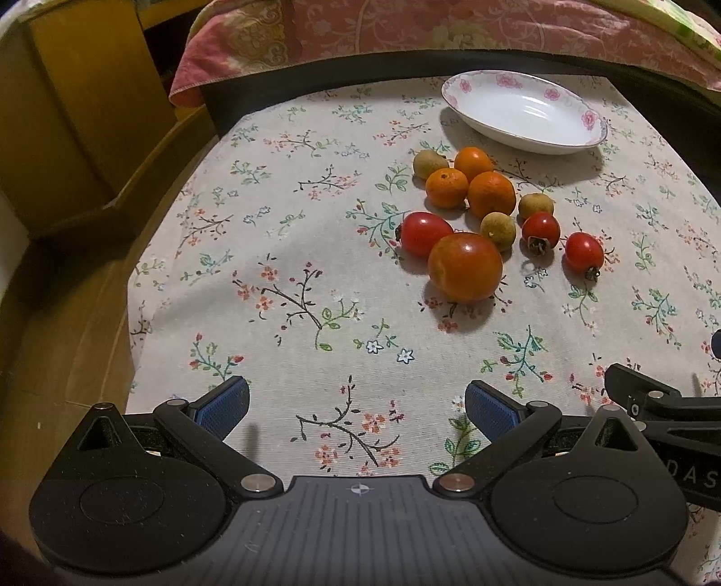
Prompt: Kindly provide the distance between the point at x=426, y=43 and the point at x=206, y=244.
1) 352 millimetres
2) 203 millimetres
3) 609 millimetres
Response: 1

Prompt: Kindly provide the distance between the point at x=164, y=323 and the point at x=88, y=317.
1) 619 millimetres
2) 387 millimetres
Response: 1

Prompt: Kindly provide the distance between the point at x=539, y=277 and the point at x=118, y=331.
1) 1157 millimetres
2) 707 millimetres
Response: 2

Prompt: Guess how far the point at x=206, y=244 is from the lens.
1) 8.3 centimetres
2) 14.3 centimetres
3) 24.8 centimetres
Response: 3

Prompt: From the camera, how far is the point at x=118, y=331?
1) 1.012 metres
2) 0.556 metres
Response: 2

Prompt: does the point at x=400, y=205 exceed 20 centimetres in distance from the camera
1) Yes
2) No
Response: 1

